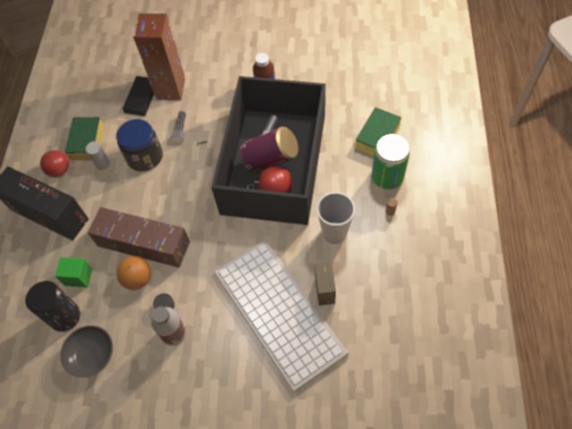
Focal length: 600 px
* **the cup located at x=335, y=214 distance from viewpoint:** 1.29 m
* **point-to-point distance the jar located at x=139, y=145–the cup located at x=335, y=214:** 0.46 m
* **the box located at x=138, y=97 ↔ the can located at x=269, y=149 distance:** 0.42 m
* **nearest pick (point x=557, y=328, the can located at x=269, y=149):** The can located at x=269, y=149
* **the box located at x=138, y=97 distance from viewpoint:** 1.49 m
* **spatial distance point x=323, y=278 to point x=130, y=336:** 0.41 m
